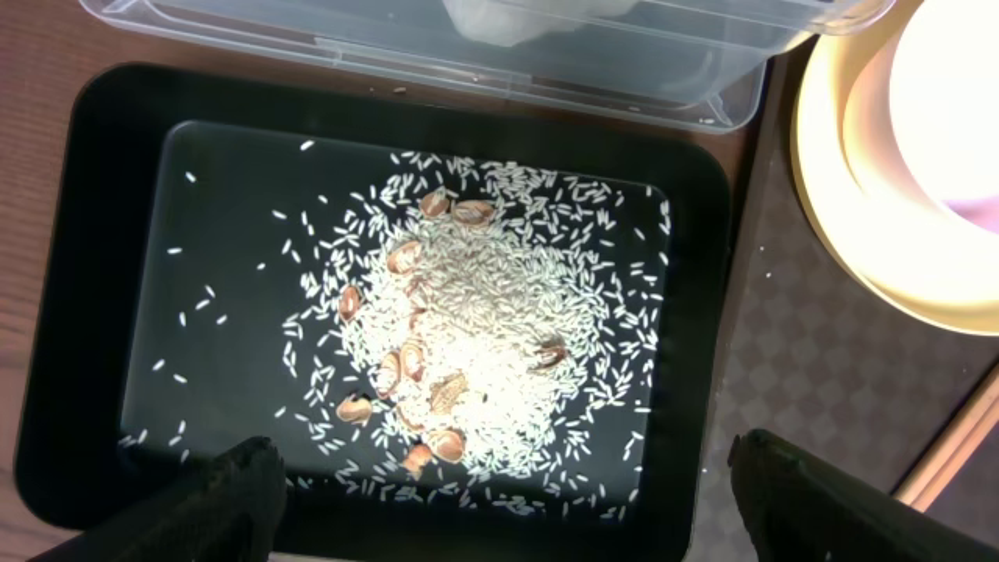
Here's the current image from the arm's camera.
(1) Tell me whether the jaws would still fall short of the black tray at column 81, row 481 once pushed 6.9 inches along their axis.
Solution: No
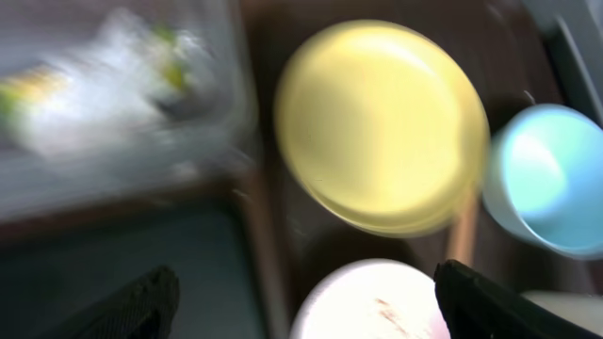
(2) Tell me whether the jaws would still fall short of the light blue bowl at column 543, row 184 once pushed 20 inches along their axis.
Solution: No
